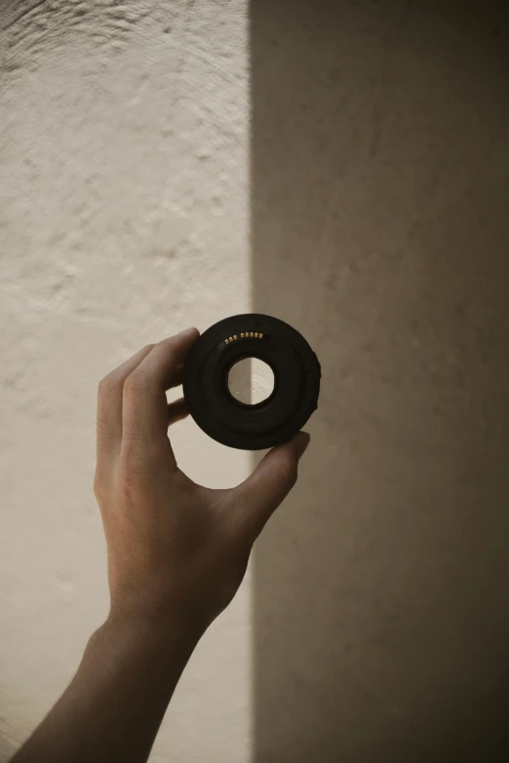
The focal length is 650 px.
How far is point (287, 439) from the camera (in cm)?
31.8
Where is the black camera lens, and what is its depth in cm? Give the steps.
Position in the image: (261, 413)
Opposite edges: (187, 404), (317, 359)
Size in pixels = sqrt((317 - 187)^2 + (404 - 359)^2) = 138 px
Physical size: about 6.8 cm
Distance = focal length * physical size / size in pixels = 650 * 6.8 / 138 = 32.0 cm
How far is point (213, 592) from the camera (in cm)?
28.8
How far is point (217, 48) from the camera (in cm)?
44.7
